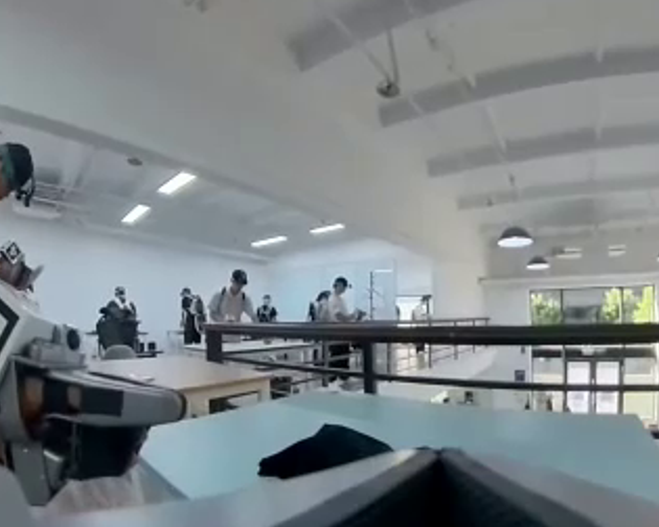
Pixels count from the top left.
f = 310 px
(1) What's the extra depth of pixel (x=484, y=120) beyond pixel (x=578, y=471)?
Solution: about 3.39 meters
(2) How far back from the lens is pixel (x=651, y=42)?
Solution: about 1.76 meters
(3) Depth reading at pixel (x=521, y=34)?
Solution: about 2.38 meters
